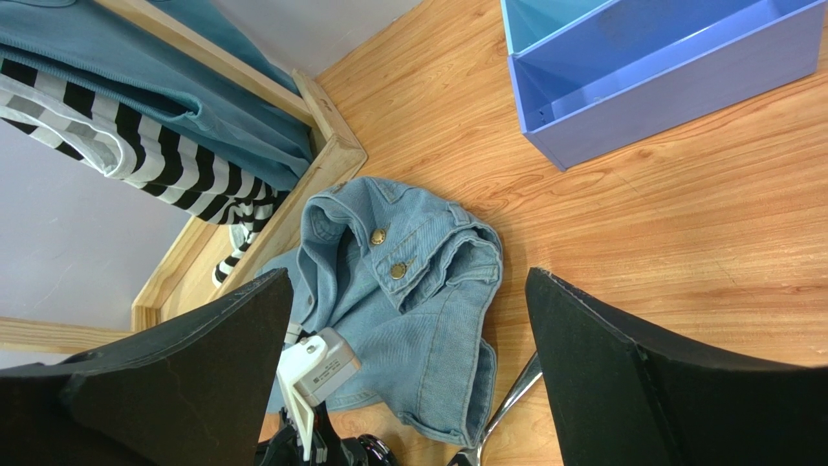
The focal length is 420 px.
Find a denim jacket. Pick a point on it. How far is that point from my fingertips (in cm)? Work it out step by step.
Where the fingertips would meet: pixel (406, 279), depth ≈ 14.9 cm
Denim jacket: pixel (395, 264), depth ≈ 40.0 cm
Ahead = object depth - fingertip depth = 40.0 - 14.9 = 25.1 cm
Right of the fingertips ≈ -1.2 cm
Down from the fingertips ≈ 1.4 cm
Distance = sqrt(ahead^2 + right^2 + down^2) = sqrt(25.1^2 + (-1.2)^2 + 1.4^2) = 25.2 cm
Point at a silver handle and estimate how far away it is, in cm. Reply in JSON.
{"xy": [530, 374], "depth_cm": 31.7}
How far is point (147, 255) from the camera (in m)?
0.849
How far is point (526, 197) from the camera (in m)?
0.369
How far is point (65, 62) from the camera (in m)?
0.322
